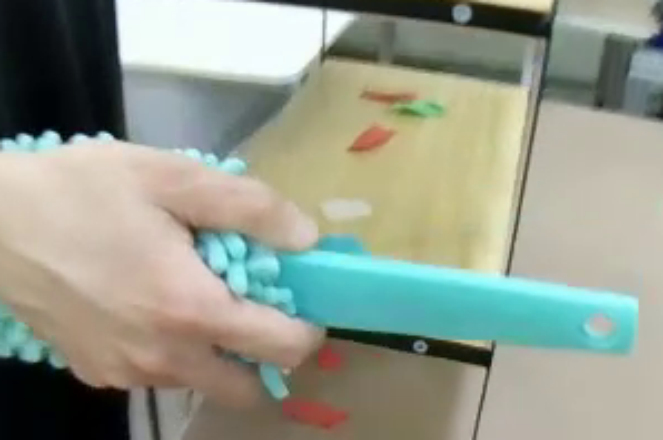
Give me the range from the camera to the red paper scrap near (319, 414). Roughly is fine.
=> Roughly 595 millimetres from the viewpoint.
